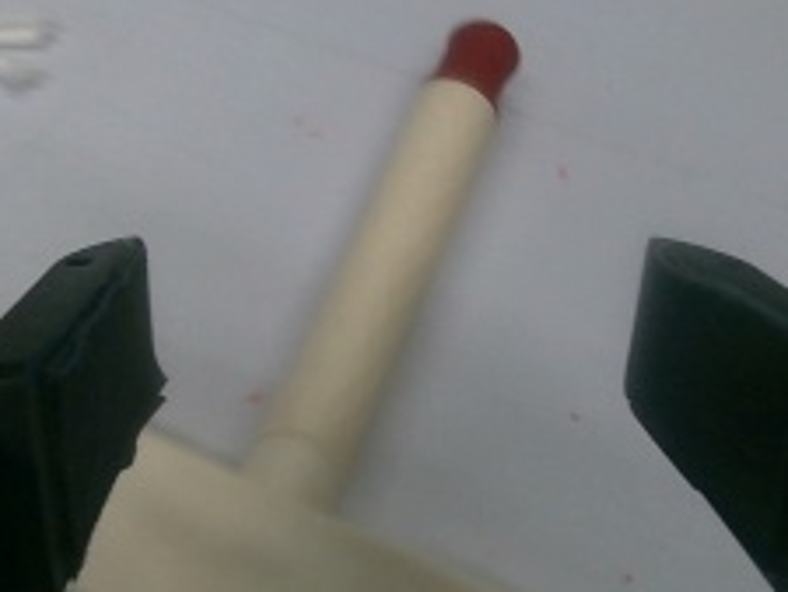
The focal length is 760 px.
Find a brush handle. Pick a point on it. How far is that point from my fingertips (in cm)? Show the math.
Where the fingertips would meet: pixel (391, 324), depth ≈ 11.2 cm
Brush handle: pixel (302, 453), depth ≈ 16.2 cm
Ahead = object depth − fingertip depth = 16.2 − 11.2 = 5.0 cm
Right of the fingertips ≈ -1.5 cm
Down from the fingertips ≈ 3.1 cm
Straight-line distance = √(ahead² + right² + down²) = √(5.0² + (-1.5)² + 3.1²) = 6.1 cm
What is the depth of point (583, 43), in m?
0.243
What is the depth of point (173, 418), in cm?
16.9
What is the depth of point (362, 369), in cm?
17.3
